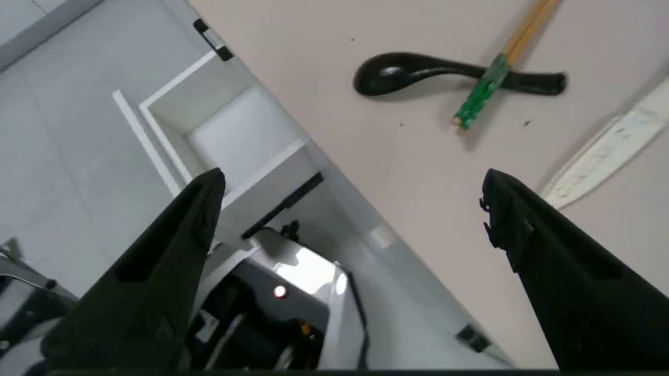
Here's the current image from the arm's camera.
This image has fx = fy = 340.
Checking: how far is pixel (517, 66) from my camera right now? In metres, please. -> ~0.282m.
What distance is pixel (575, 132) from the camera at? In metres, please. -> ~0.256m.
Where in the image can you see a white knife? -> (612, 144)
